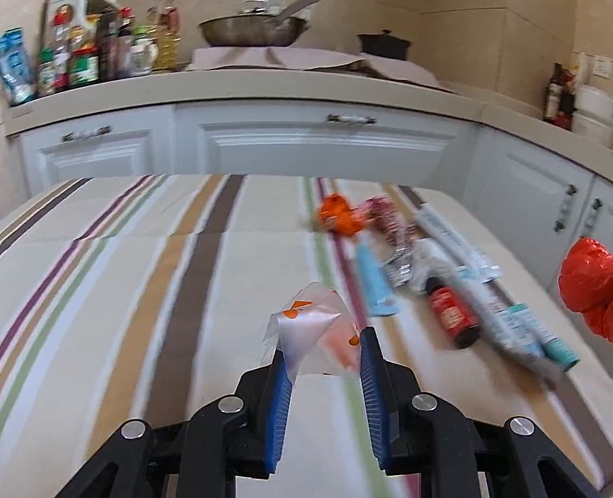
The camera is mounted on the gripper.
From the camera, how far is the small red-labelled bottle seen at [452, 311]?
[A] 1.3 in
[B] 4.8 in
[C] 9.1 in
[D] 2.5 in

C

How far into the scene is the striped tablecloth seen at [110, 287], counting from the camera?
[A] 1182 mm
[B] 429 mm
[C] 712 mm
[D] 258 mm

D

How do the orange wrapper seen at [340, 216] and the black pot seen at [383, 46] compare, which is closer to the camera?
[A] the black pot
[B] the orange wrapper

B

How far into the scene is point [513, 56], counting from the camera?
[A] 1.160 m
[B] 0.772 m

B

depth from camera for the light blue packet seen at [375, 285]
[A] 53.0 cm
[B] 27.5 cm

B

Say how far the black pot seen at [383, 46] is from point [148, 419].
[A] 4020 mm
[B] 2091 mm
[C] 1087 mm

C

